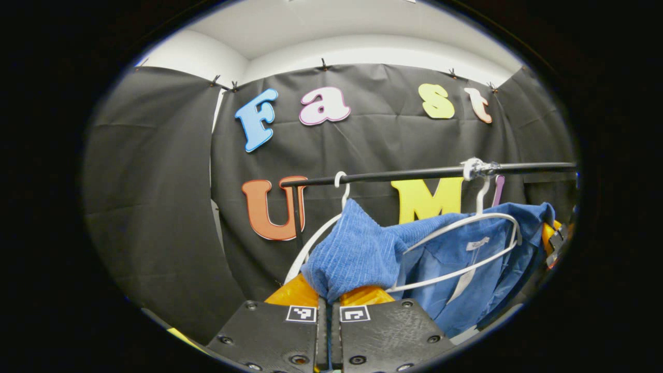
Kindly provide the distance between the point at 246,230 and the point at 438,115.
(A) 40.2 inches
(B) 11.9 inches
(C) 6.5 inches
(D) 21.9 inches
(A) 40.2 inches
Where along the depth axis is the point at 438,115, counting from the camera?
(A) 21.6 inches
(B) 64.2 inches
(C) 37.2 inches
(A) 21.6 inches
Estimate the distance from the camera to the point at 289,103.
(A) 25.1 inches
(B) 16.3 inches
(A) 25.1 inches
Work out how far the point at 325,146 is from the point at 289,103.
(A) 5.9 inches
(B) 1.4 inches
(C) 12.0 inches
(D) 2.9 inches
(C) 12.0 inches
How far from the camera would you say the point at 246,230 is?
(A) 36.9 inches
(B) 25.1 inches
(B) 25.1 inches
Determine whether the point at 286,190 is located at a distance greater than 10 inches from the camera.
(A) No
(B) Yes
(B) Yes
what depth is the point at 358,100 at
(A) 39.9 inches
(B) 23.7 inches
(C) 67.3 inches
(B) 23.7 inches
